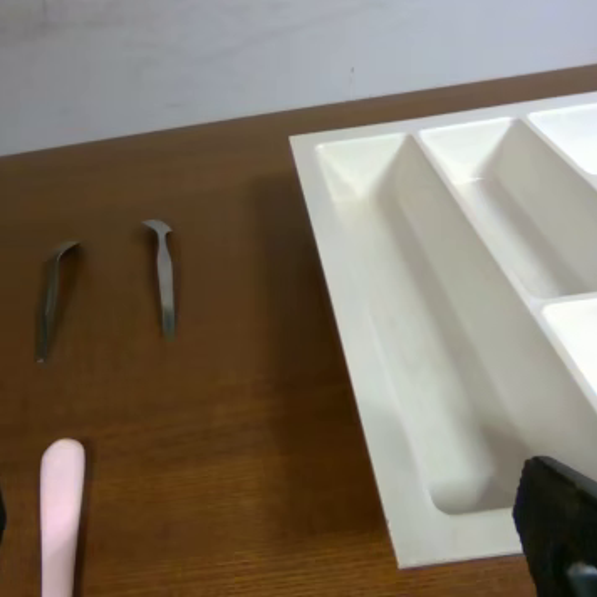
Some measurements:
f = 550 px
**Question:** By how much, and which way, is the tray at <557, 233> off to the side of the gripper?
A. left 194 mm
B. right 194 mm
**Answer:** B

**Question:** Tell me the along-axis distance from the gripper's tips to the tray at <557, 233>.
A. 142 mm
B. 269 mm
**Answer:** B

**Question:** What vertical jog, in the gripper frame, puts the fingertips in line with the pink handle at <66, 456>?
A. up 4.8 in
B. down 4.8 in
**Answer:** B

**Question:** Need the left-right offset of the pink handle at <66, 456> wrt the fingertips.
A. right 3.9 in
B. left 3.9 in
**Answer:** B

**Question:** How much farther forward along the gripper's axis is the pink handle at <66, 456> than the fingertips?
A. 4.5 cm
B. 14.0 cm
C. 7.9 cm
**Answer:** B

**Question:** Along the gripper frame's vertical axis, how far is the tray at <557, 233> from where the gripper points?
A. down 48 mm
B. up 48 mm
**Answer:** A

